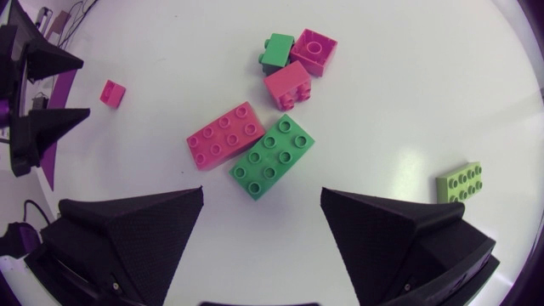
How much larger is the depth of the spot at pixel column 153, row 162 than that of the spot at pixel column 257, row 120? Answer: Along the optical axis, the spot at pixel column 153, row 162 is offset behind the spot at pixel column 257, row 120 by 3.6 centimeters.
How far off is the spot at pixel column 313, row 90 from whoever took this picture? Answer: In camera coordinates, the spot at pixel column 313, row 90 has a depth of 16.2 centimeters.
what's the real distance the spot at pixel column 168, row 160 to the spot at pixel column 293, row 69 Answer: In the real scene, the spot at pixel column 168, row 160 and the spot at pixel column 293, row 69 are separated by 14.7 centimeters, point to point.
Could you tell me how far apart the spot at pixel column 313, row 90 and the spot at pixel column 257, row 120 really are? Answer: From the spot at pixel column 313, row 90 to the spot at pixel column 257, row 120 it is 5.8 centimeters.
